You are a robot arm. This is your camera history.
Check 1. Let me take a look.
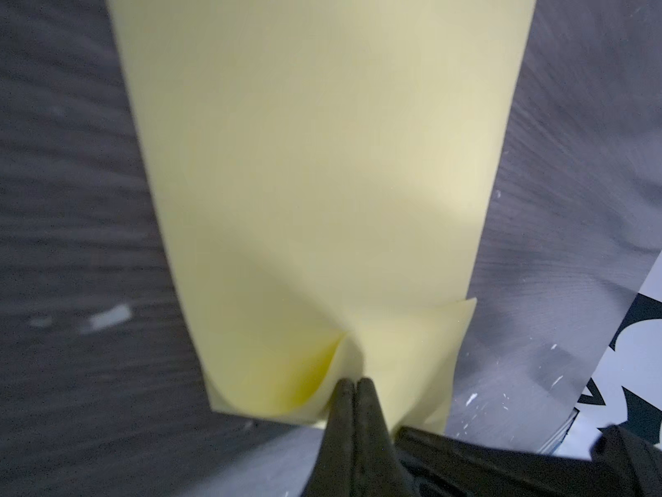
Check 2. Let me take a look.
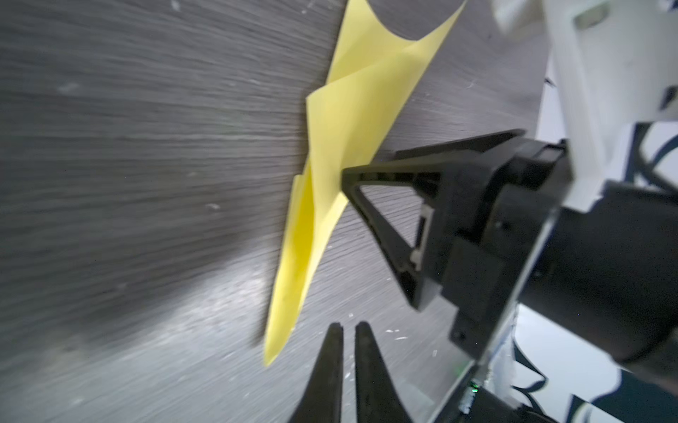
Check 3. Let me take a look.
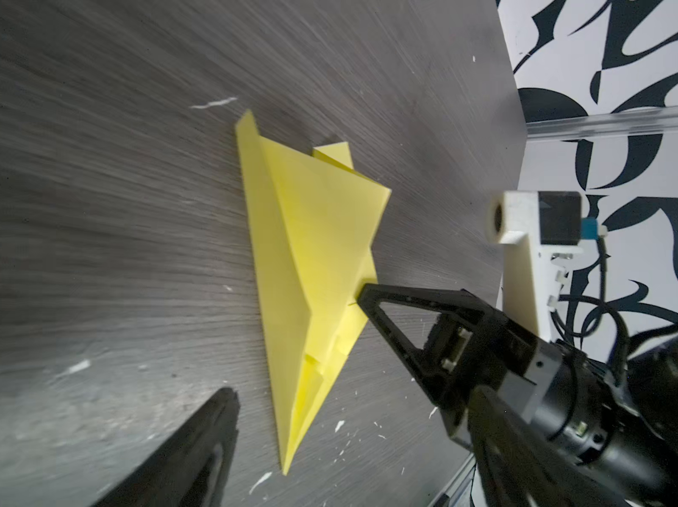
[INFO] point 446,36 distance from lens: 11.4 in.
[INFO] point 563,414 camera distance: 6.4 in.
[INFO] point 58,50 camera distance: 3.8 in.
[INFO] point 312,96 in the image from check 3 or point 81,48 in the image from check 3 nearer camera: Point 81,48 in the image from check 3.
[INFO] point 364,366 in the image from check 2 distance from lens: 2.8 in.
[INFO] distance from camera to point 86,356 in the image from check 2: 3.3 in.
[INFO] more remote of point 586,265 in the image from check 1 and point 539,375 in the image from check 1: Point 539,375 in the image from check 1.
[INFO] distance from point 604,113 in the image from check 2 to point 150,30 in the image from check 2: 5.9 in.
